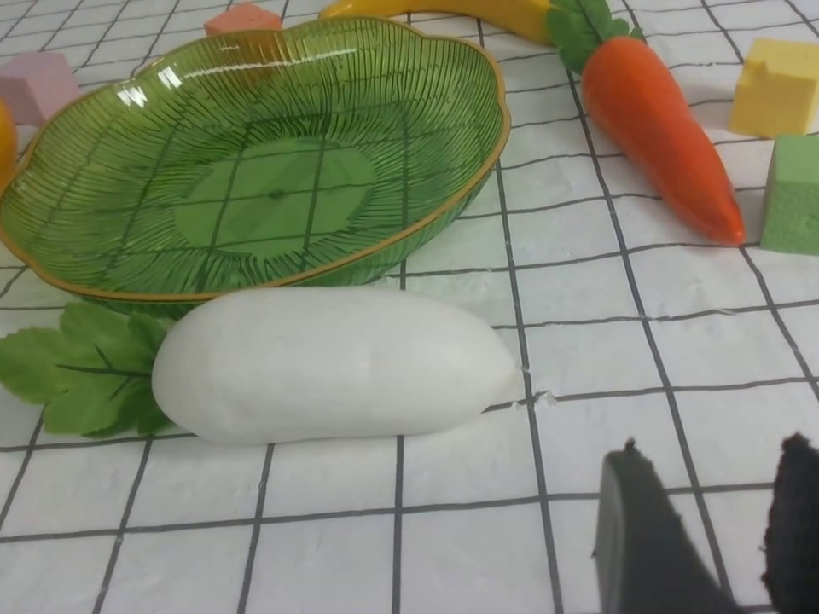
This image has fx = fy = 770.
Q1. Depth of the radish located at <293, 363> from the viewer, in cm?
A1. Roughly 25.3 cm.

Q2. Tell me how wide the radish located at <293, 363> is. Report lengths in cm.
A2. Close to 5.2 cm.

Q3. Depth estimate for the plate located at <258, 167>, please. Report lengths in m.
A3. I'd say 0.429 m.

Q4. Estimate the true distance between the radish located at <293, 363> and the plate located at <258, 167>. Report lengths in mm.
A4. Around 207 mm.

